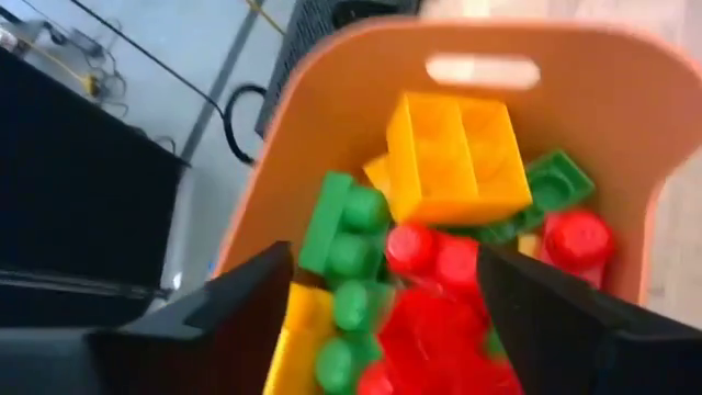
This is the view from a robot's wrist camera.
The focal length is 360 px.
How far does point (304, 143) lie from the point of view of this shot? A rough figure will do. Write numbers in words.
eight inches
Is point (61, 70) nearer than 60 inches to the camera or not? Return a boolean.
false
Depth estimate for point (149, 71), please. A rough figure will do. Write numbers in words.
seventy-two inches
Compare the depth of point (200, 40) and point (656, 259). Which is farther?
point (200, 40)
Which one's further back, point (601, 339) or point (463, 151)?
point (463, 151)
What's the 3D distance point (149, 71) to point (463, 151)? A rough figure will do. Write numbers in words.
eighty-two inches
